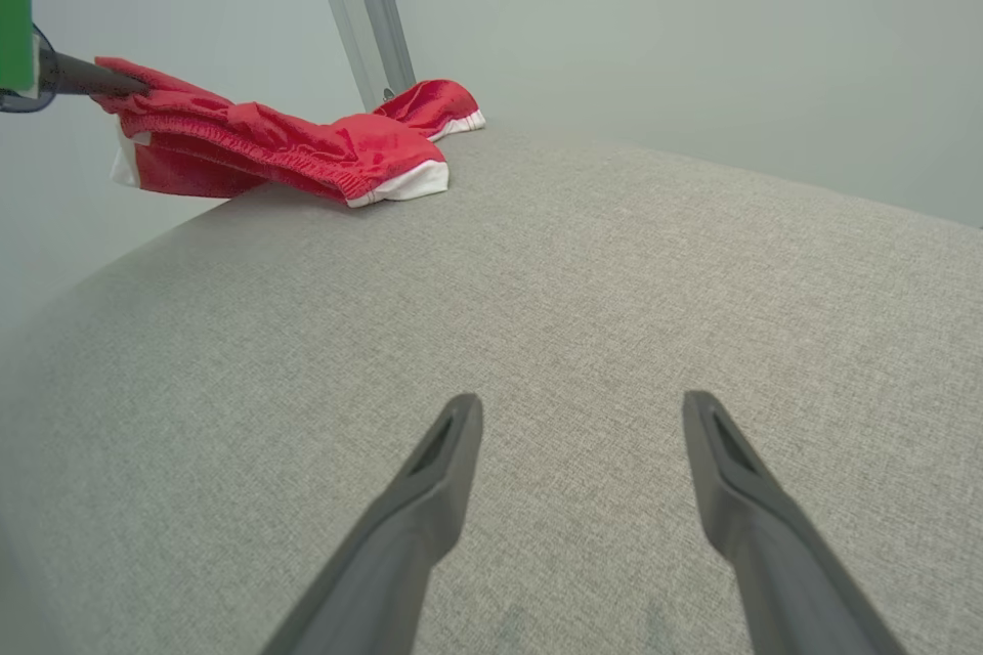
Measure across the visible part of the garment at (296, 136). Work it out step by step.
True size ≈ 22.8 cm
Edges: (119, 124), (436, 147)
Size in pixels = √((436 - 119)² + (147 - 124)²) = 318 px
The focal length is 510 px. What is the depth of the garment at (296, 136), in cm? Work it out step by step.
Depth = focal length × true size / size in pixels = 510 × 22.8 / 318 = 36.6 cm
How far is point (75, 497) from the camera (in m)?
0.247
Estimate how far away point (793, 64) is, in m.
0.570
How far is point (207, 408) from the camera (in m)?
0.261
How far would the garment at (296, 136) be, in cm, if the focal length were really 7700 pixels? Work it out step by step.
Depth = focal length × true size / size in pixels = 7700 × 22.8 / 318 = 552.1 cm
